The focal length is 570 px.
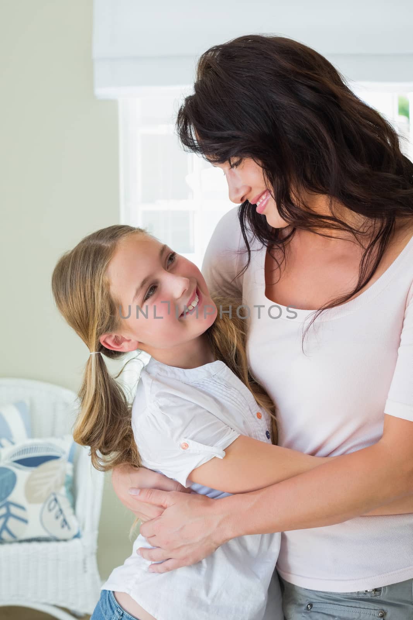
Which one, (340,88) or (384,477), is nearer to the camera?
(384,477)

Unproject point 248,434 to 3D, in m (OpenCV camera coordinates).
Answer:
(0.09, 0.26, 1.17)

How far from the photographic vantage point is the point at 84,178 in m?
2.83

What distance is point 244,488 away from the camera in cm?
105

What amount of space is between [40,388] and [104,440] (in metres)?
1.61

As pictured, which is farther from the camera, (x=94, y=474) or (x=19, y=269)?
(x=19, y=269)

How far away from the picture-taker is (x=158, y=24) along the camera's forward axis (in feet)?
8.45

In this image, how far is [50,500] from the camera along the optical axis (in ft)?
7.85

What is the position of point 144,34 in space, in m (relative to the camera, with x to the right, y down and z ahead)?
(-0.28, -1.25, 2.58)

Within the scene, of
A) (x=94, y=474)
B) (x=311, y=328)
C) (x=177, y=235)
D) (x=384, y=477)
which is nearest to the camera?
(x=384, y=477)

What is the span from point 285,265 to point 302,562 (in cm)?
60

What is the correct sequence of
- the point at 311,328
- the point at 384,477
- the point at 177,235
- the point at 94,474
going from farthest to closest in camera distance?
the point at 177,235 → the point at 94,474 → the point at 311,328 → the point at 384,477

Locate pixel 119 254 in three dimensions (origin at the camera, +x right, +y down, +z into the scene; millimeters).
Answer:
(-190, -121, 1241)

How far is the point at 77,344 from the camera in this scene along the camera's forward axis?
9.57ft

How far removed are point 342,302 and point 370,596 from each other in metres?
0.55

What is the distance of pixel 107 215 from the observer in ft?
9.34

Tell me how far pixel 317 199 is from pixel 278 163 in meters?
0.12

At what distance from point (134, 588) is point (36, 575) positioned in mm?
1418

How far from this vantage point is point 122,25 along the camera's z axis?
2.58 meters

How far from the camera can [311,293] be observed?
1.15 metres

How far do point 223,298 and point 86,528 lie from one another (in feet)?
4.76

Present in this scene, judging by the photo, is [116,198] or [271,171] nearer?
[271,171]

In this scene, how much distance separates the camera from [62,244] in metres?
2.87
